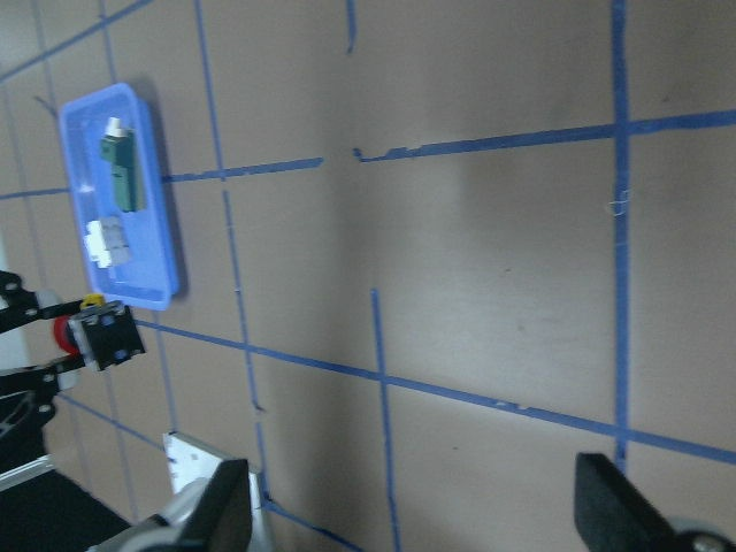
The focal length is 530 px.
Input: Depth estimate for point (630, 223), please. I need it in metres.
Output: around 0.399 m
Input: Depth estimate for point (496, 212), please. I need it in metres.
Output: around 0.466 m
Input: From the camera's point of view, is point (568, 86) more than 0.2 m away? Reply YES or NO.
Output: YES
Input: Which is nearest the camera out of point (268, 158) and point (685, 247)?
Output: point (685, 247)
